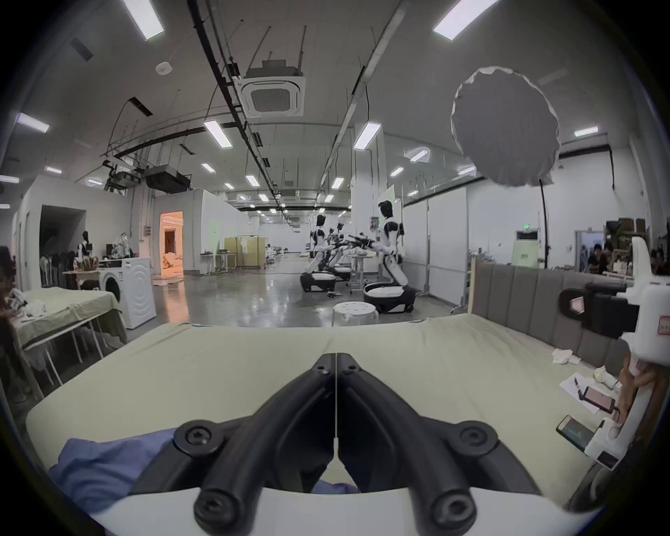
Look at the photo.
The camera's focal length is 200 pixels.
[INFO] camera-to-point at (288, 313) distance: 2.8 metres
[INFO] depth at the point at (195, 284): 4.6 metres
[INFO] more distant of the point at (392, 349) / the point at (244, 109): The point at (244, 109)
[INFO] the point at (214, 207) depth estimate: 6.5 metres
